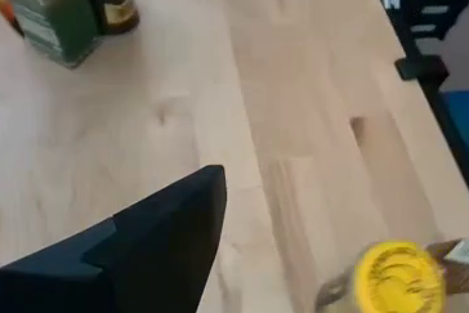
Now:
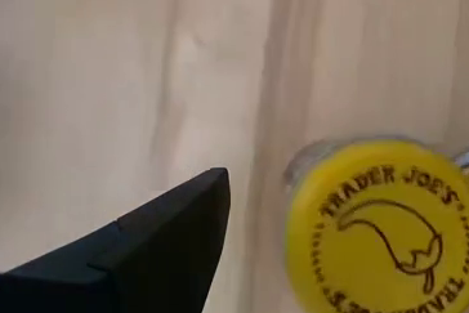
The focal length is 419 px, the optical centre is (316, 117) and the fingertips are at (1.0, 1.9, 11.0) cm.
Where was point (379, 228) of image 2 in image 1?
[395, 277]
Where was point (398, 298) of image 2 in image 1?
[415, 305]
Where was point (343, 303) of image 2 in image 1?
out of view
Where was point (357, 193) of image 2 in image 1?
[380, 266]
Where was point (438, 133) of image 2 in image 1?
[387, 236]
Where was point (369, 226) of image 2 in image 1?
[391, 278]
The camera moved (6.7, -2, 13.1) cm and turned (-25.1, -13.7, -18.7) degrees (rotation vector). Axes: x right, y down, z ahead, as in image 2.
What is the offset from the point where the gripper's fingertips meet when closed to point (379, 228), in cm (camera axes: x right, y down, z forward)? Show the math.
Same point in image 1: (395, 277)
Lens distortion: small
Without the rotation = (395, 277) rotated by (25.1, 13.7, 18.7) degrees = (468, 125)
Disparity in y = 125 - 228 = -103 px
Pixels from centre = 125 - 117 = 8 px
Depth = (focal length * move down - pixels from centre * move ahead) / disparity = (419 * (-2) - 8 * 13.1) / (-103) = (-838 - 104.8) / (-103) = -942.8 / (-103) = 9.2 cm
Right of the camera = (x - centre x) * depth / focal length = (379 - 316) * 9.2 / 419 = 1.4 cm
Down from the camera = (y - centre y) * depth / focal length = (228 - 117) * 9.2 / 419 = 2.4 cm
Offset = (right, down, depth) - fingertips = (1.4, 2.4, 9.2) - (1.0, 1.9, 11.0) = (0.4, 0.5, -1.8) cm
Would closing now pinch that exact spot? yes
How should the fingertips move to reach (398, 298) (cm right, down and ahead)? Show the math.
Same point in image 1: (415, 305)
Lens distortion: small
Without the rotation = (415, 305) rotated by (25.1, 13.7, 18.7) degrees = (475, 155)
Disparity in y = 155 - 298 = -143 px
Pixels from centre = 155 - 117 = 38 px
Depth = (focal length * move down - pixels from centre * move ahead) / disparity = (419 * (-2) - 38 * 13.1) / (-143) = (-838 - 497.8) / (-143) = -1335.8 / (-143) = 9.3 cm
Right of the camera = (x - centre x) * depth / focal length = (398 - 316) * 9.3 / 419 = 1.8 cm
Down from the camera = (y - centre y) * depth / focal length = (298 - 117) * 9.3 / 419 = 4.0 cm
Offset = (right, down, depth) - fingertips = (1.8, 4.0, 9.3) - (1.0, 1.9, 11.0) = (0.8, 2.1, -1.7) cm
Would closing now pinch that exact spot? maybe
